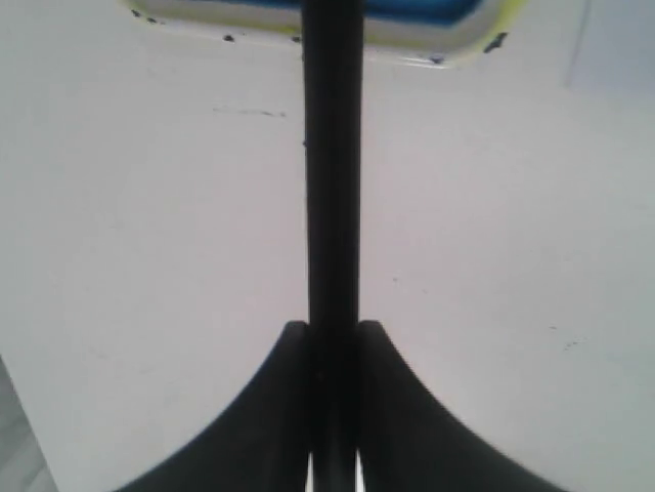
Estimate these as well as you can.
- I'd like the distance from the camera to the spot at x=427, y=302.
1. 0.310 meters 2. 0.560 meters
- 1. 0.310 meters
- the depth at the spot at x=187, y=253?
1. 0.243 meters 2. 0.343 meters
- 2. 0.343 meters
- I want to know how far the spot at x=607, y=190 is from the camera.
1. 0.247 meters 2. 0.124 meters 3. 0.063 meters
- 1. 0.247 meters
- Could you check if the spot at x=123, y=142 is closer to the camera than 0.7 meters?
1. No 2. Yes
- 2. Yes
